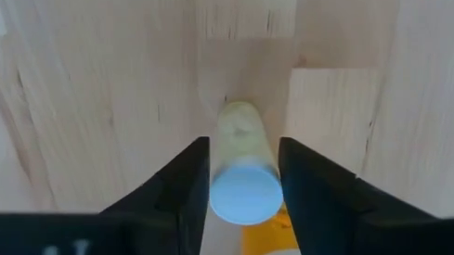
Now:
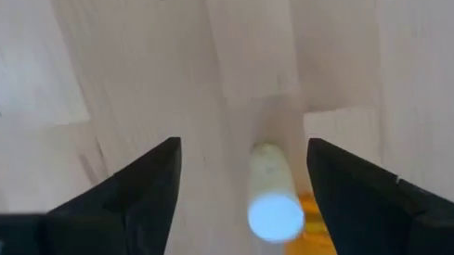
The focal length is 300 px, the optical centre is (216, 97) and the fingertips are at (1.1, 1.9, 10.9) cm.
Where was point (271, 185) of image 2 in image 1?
[240, 153]
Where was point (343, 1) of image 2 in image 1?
out of view
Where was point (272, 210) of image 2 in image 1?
[240, 182]
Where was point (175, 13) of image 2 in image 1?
out of view
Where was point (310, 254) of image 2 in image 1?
[278, 243]
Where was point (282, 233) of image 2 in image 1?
[252, 215]
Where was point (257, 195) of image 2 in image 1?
[222, 163]
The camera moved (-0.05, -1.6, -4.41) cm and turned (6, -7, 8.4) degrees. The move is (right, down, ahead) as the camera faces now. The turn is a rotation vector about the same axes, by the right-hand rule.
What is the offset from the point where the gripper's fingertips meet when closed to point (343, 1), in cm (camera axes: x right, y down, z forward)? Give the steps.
In image 1: out of view, so can't triangulate
Depth by eye ≈ 16.7 cm
Right of the camera = (x − centre x) × depth ÷ focal length = (343 − 216) × 16.7 ÷ 300 = 7.1 cm
Down from the camera = (y − centre y) × depth ÷ focal length = (1 − 97) × 16.7 ÷ 300 = -5.3 cm
From the fingertips = (right, down, depth) − fingertips = (7.1, -5.3, 16.7) − (1.1, 1.9, 10.9) = (6.0, -7.2, 5.8) cm
Between the fingers? no
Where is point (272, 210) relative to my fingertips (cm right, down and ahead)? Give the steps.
In image 1: (240, 182)
Lens distortion: small
Corrected for the turn = (240, 182) rotated by (-6, 7, -8.4) degrees = (294, 212)
Disparity in x = 294 − 272 = 22 px
Pixels from centre = 294 − 216 = 78 px
Depth = (focal length × move right − pixels from centre × move ahead) ÷ disparity = (300 × (-0.05) − 78 × (-4.41)) ÷ 22 = (-15 − (-343.98)) ÷ 22 = 328.98 ÷ 22 = 15.0 cm
Right of the camera = (x − centre x) × depth ÷ focal length = (272 − 216) × 15.0 ÷ 300 = 2.8 cm
Down from the camera = (y − centre y) × depth ÷ focal length = (210 − 97) × 15.0 ÷ 300 = 5.7 cm
From the fingertips = (right, down, depth) − fingertips = (2.8, 5.7, 15.0) − (1.1, 1.9, 10.9) = (1.7, 3.8, 4.1) cm
Between the fingers? no
